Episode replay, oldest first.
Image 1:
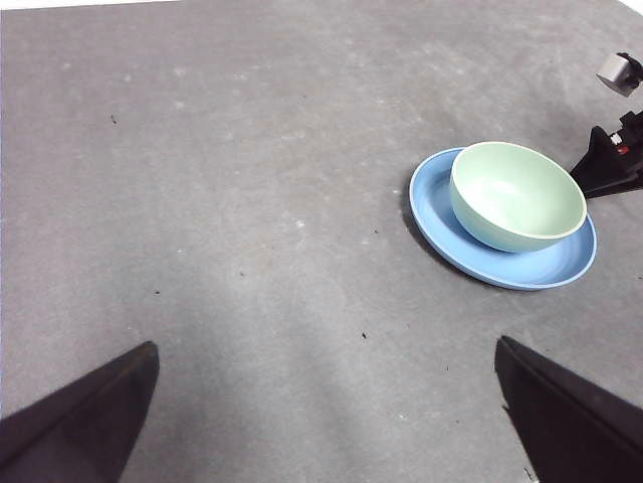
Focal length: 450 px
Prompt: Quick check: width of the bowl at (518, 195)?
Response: 0.132 m

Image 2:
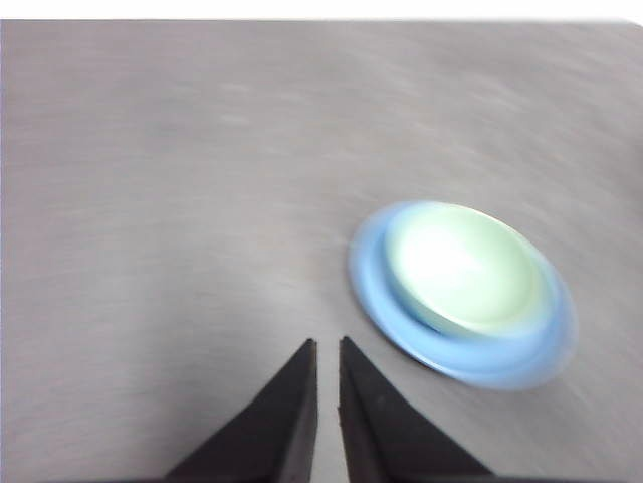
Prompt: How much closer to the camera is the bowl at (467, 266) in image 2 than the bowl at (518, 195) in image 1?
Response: 0.070 m

